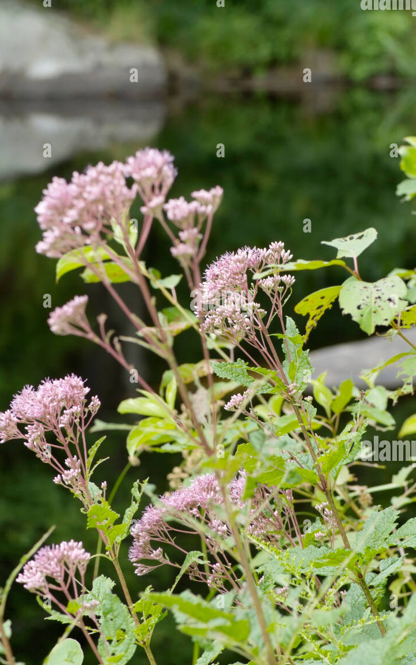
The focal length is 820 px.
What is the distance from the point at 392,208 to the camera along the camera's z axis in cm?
713

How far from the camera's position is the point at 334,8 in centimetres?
1724

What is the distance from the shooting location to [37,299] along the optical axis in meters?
5.18

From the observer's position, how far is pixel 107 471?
9.13ft

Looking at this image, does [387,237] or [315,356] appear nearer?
[315,356]

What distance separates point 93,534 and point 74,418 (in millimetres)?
1528

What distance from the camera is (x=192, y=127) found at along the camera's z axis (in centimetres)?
1161

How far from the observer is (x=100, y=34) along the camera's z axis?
15265mm

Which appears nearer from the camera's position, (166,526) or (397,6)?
(166,526)

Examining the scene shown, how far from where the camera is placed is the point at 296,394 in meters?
0.87

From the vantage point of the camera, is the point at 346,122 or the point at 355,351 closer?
the point at 355,351

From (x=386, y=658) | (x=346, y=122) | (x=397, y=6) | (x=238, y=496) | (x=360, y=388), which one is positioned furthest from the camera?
(x=397, y=6)

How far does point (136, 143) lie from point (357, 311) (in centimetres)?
867

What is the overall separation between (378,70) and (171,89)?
452cm

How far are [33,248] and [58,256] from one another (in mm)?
5752

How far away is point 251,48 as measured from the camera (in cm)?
1680

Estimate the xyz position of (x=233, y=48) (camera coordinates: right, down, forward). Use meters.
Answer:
(0.50, -5.69, 16.50)

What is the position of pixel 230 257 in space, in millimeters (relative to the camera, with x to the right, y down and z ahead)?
(24, -81, 895)

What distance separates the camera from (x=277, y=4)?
17055mm

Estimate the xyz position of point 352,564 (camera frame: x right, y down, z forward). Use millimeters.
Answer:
(141, 228, 807)

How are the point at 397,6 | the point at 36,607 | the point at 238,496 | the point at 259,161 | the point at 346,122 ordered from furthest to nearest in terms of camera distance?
the point at 397,6 > the point at 346,122 > the point at 259,161 > the point at 36,607 > the point at 238,496

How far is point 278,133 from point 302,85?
21.7 ft

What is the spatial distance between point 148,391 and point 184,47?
16.3 metres
